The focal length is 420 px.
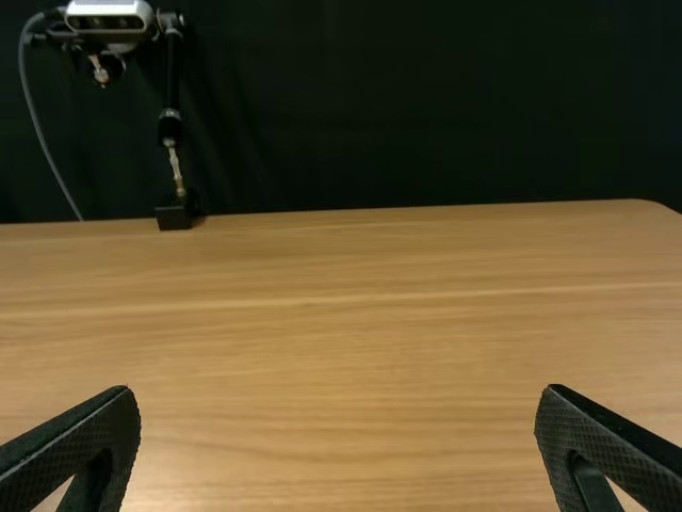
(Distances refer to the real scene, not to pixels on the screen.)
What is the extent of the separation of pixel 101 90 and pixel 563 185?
78.5 cm

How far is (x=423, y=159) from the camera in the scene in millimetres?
709

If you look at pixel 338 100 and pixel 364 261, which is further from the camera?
pixel 338 100

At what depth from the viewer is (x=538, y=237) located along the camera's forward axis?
0.52 meters

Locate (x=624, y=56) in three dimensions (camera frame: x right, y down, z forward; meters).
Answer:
(0.453, -0.315, 0.637)

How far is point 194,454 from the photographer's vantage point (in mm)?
272

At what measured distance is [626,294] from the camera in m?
0.41

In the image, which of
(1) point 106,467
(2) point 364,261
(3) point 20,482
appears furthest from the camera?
(2) point 364,261

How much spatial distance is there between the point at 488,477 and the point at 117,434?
0.776 ft

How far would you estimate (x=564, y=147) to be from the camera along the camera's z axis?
0.70m

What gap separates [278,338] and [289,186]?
409mm

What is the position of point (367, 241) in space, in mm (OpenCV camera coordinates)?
(42, -21, 529)

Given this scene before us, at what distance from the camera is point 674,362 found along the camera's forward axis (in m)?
0.33

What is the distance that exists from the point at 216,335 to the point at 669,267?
48.6 centimetres

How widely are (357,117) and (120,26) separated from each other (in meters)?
0.36

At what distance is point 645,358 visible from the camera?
1.087 feet

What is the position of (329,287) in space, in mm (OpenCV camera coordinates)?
(-5, 31, 441)

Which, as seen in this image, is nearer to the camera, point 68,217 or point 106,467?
point 106,467

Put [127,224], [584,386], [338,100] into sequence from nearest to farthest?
[584,386] → [127,224] → [338,100]

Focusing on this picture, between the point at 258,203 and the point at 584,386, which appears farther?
the point at 258,203

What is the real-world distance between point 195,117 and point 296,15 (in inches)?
8.89

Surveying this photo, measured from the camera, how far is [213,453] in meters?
0.27

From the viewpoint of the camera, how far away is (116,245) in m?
0.55
